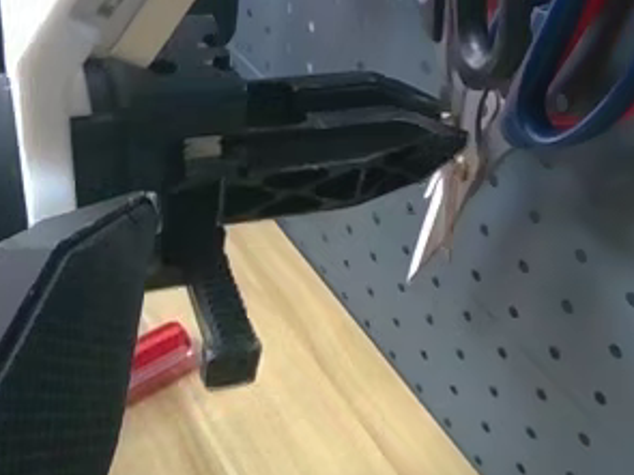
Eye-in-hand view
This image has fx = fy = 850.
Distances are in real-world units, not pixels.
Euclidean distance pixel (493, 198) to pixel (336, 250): 162 millimeters.
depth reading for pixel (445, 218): 313 millimeters.
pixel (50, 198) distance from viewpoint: 184 millimeters.
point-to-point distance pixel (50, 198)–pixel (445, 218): 167 millimeters.
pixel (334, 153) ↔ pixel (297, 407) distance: 234 millimeters.
